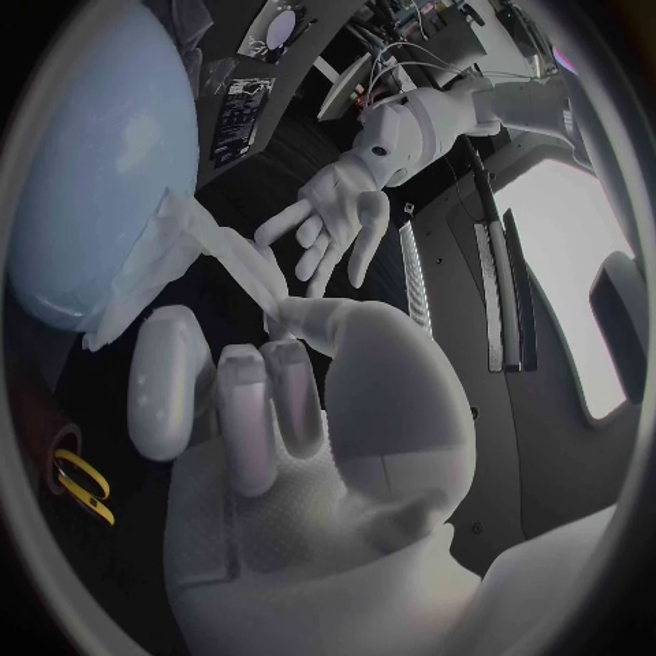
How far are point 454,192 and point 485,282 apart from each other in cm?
255.0

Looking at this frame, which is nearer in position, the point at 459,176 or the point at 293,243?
the point at 293,243

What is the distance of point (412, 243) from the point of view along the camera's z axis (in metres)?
2.287

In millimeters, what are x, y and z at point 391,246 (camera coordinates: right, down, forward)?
(832, -787, 2055)

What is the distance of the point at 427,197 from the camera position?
2.313m

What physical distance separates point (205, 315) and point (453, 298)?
6.295 feet

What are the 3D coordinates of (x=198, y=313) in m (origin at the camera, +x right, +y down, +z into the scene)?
(-0.432, -0.039, 0.551)

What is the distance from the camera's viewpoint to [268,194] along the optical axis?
92.8 centimetres

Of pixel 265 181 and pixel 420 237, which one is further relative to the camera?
pixel 420 237

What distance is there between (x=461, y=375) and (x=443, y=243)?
1.337m

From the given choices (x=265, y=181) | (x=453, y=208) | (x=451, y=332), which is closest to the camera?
(x=265, y=181)

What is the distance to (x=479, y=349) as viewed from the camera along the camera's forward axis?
1.134 metres

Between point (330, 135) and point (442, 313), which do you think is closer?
point (442, 313)

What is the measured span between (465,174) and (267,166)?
277.9cm

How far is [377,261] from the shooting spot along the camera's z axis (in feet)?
5.300

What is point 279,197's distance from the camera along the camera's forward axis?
98.5 cm

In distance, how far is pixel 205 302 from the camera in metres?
0.579

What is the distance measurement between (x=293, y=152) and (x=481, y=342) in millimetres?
1983

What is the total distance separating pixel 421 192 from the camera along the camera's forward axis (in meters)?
2.288

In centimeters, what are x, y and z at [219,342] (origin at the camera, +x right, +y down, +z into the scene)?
(-36.3, 4.2, 58.1)

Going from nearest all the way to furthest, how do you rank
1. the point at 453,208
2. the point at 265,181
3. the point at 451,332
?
the point at 265,181, the point at 451,332, the point at 453,208

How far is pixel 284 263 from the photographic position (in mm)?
886

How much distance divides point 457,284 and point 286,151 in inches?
72.24
